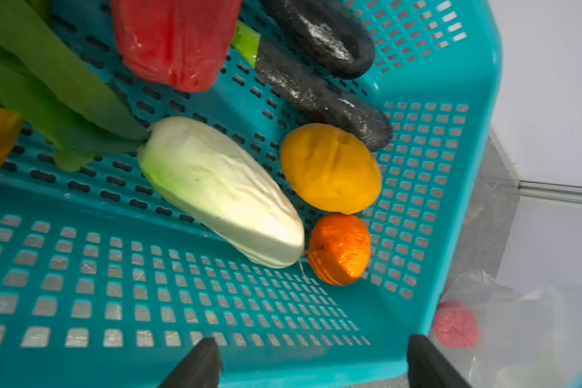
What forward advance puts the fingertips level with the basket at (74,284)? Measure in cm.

2.3 centimetres

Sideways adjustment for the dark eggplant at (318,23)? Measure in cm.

0.9 centimetres to the right

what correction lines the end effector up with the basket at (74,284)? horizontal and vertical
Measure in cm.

9.2 centimetres to the left / 1.0 centimetres up

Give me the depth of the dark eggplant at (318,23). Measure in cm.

18.6 centimetres

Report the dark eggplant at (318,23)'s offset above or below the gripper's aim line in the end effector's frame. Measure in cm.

10.3 centimetres up

